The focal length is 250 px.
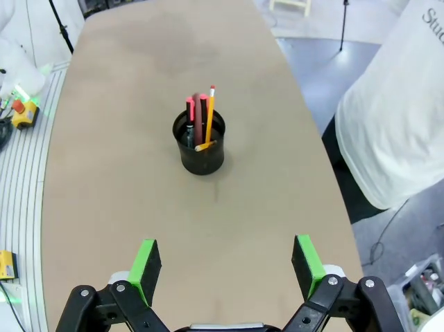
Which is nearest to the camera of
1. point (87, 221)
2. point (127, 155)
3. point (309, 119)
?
point (87, 221)

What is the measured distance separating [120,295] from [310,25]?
2.777 m

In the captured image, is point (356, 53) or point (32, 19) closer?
point (32, 19)

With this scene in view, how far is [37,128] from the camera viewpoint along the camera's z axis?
0.669 metres

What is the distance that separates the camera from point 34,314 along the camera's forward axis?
1.449 ft

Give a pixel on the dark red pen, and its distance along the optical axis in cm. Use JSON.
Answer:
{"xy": [197, 119], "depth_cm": 39.8}

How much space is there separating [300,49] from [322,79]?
40.0 centimetres

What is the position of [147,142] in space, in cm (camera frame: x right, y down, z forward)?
(-15.0, -6.1, 49.0)

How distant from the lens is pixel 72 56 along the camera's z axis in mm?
613

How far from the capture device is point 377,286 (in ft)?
0.306

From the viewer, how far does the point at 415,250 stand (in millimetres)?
1274

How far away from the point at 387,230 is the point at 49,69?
1.987m

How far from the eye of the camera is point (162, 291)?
0.377m

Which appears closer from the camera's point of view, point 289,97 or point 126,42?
point 289,97

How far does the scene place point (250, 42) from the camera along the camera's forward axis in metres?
0.620

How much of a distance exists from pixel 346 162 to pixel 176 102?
445 millimetres

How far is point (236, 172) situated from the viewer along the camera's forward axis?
46.5 cm

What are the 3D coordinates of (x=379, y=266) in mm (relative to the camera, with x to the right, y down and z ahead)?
(960, 576, 1251)
